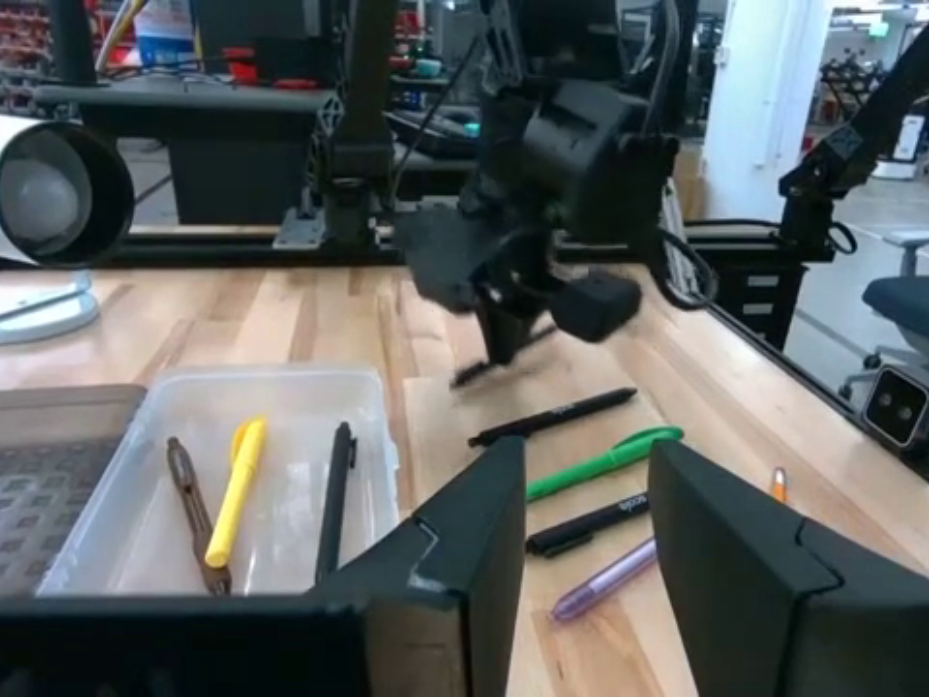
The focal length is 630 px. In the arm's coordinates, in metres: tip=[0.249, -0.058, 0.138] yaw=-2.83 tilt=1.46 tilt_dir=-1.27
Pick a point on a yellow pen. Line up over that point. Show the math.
Yellow pen: pixel (239, 484)
Where the gripper would land: below the picture
Gap right in the picture: about -0.156 m
Gap up in the picture: about 0.176 m
Picture right, in the arm's axes = (cos(yaw), sin(yaw)) = (cos(-2.83), sin(-2.83)) = (-0.952, -0.307)
Picture up, in the arm's axes = (-sin(yaw), cos(yaw)) = (0.307, -0.952)
Move = gap right * picture right + gap up * picture up = -0.156 * (-0.952, -0.307) + 0.176 * (0.307, -0.952) = (0.203, -0.120) m
Goal = tip + move = (0.249, -0.058) + (0.203, -0.120) = (0.452, -0.178) m
Distance to move = sqrt(0.203^2 + (-0.120)^2) = 0.236 m
Lined up before the move (within 0.02 m)? 0.236 >= 0.02, so no
